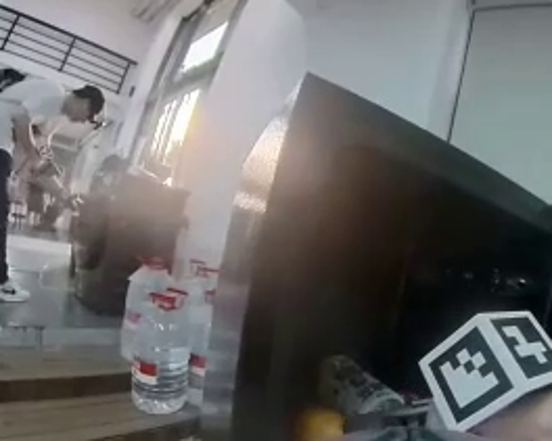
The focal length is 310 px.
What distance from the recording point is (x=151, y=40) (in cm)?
728.8

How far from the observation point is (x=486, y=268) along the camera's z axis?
1.231 feet

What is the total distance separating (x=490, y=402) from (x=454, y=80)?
6.551 feet

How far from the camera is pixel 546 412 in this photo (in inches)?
5.00

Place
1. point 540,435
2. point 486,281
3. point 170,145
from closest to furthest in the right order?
point 540,435 → point 486,281 → point 170,145

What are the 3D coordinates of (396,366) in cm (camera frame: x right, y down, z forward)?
(22.5, 29.4, 55.6)

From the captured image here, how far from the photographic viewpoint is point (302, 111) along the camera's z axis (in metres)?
0.228

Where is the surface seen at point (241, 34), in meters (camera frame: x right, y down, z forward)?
(-0.491, -2.065, 3.581)

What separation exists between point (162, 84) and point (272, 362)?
25.223 feet

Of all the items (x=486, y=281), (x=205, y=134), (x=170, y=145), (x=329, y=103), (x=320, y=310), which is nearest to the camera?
(x=329, y=103)

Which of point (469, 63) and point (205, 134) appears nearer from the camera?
point (469, 63)

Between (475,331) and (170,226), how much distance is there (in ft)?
8.853

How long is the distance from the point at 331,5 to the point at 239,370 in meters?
2.964

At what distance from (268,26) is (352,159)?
345.6 centimetres

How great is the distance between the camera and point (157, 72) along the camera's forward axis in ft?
24.414

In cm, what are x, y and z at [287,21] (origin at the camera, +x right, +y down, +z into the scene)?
(-0.5, -184.2, 289.3)

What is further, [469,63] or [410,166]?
[469,63]

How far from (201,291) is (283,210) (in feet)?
5.540

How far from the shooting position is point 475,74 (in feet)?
5.215

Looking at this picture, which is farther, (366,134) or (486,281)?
(486,281)

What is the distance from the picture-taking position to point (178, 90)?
5.852m

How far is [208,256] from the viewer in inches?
115.29

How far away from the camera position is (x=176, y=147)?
517.6 cm
